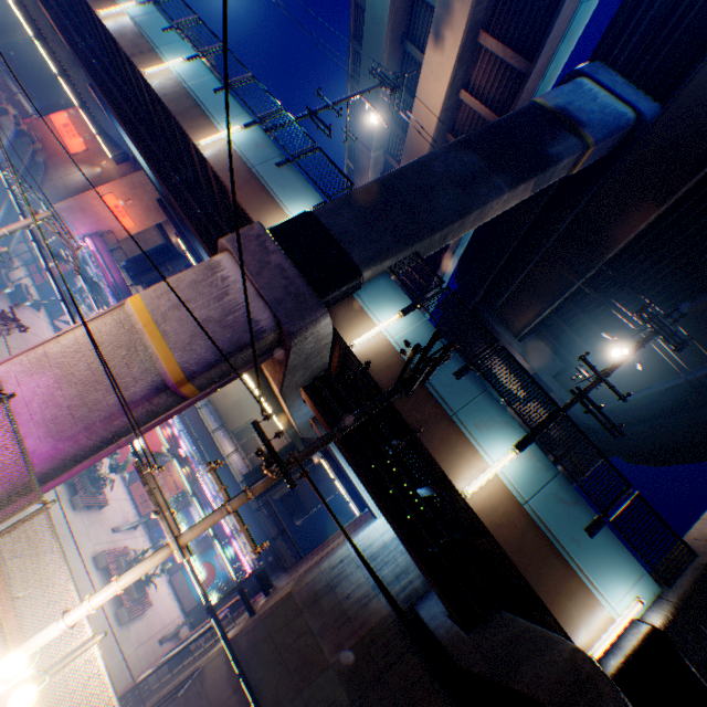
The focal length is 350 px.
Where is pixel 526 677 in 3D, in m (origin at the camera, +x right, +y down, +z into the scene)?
(3.85, 7.23, 7.88)

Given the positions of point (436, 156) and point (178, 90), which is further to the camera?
point (178, 90)

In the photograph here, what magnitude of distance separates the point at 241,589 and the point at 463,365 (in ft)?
49.6

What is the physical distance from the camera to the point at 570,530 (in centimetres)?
887

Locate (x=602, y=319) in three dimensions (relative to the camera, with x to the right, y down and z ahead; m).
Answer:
(15.37, -2.08, 21.81)

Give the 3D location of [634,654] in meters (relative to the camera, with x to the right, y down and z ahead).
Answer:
(5.94, 6.36, 7.46)

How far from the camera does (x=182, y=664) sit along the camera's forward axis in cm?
1761

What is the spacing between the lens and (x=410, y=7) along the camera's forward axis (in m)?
20.0

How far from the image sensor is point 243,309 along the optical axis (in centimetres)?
1000

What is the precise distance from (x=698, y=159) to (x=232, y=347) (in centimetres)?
1801

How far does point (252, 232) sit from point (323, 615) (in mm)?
15766

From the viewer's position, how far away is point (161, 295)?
396 inches

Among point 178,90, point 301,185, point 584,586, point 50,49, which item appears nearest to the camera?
point 584,586

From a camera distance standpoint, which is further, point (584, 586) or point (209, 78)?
point (209, 78)

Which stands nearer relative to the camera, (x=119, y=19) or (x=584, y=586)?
(x=584, y=586)

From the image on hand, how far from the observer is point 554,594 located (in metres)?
8.34

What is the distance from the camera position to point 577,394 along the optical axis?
10.9 meters

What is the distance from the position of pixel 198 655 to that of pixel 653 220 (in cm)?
2973

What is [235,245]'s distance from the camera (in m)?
10.7

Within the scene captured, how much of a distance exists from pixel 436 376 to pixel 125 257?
158ft

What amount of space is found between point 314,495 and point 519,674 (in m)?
41.8

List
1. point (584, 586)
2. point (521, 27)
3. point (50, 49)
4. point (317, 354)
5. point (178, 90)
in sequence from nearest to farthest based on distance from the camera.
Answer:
1. point (584, 586)
2. point (317, 354)
3. point (178, 90)
4. point (521, 27)
5. point (50, 49)

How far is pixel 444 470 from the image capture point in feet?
30.6
